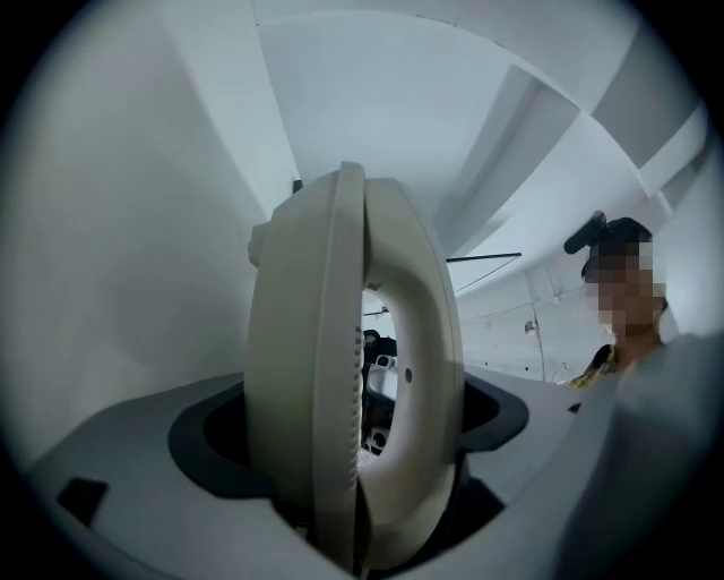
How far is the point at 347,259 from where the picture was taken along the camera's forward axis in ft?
0.223

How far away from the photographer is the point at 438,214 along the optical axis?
81.7 cm

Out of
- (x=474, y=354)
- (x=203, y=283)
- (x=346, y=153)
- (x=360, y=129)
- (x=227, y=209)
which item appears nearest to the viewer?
(x=203, y=283)

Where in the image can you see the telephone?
(350, 374)

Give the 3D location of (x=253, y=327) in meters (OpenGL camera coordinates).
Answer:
(-0.045, -0.017, -0.063)

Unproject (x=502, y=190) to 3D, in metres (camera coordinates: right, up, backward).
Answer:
(0.552, 0.377, -0.506)

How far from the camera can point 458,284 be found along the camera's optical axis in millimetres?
1092

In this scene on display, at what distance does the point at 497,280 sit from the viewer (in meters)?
2.121

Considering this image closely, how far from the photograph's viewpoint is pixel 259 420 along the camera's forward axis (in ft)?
0.171

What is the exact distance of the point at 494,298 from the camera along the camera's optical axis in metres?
2.386

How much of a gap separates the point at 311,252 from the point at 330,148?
1.848 ft

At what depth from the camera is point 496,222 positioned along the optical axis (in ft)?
2.108

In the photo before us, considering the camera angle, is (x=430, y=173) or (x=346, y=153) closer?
(x=346, y=153)

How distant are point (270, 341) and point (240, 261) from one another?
0.327ft

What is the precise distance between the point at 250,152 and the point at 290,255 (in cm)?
16.8

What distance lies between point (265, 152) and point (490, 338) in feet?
11.673

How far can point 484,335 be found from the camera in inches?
106.74

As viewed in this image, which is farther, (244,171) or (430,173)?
(430,173)
